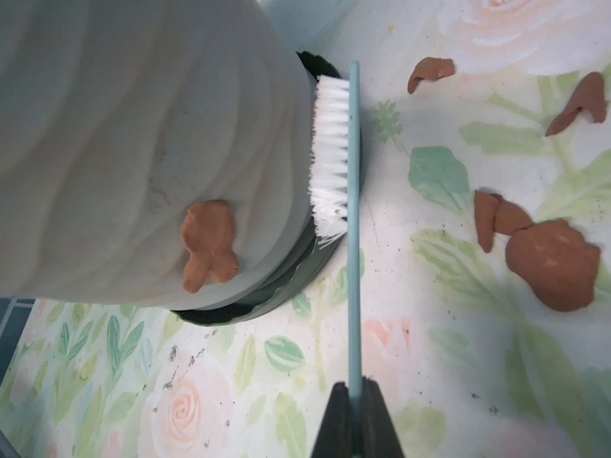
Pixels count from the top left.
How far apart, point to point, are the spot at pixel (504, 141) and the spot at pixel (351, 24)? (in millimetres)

I get 181 mm.

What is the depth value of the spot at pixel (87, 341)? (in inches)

It's roughly 14.7 in from the lens.

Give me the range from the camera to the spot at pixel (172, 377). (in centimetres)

Roughly 26.1 cm from the viewpoint.

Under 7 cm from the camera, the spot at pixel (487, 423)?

Nope.

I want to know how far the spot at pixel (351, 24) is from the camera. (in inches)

That's 10.2 in.

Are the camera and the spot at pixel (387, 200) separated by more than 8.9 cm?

Yep.

